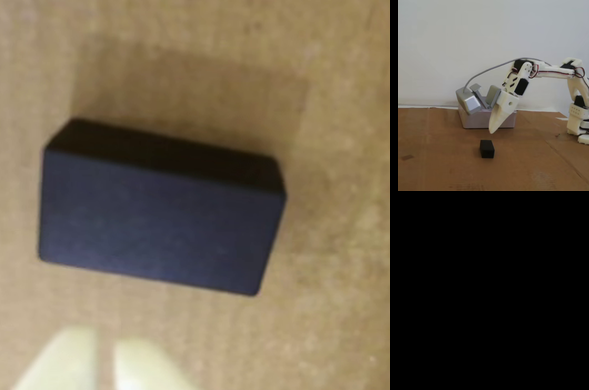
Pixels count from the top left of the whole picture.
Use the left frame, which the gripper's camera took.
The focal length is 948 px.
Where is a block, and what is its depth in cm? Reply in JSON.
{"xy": [160, 208], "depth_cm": 13.4}
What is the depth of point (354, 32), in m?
0.138
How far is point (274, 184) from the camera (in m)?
0.135
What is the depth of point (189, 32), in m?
0.135
